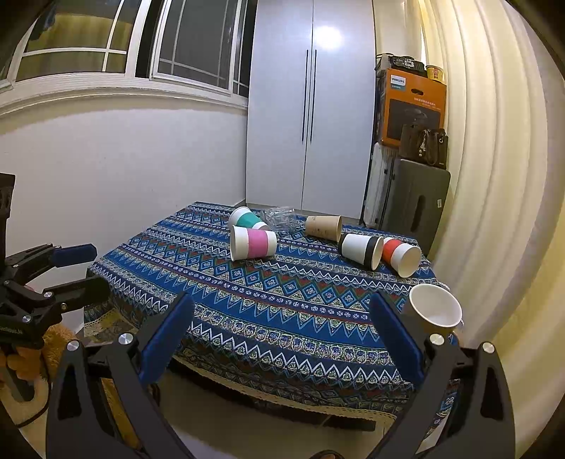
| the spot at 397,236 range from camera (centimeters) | 59.8 |
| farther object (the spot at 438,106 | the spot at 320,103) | spot at 320,103 |
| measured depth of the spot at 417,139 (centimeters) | 94.4 |
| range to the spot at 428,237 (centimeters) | 110.8 |
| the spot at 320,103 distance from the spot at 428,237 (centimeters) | 121.6 |
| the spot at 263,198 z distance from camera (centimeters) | 188.1 |
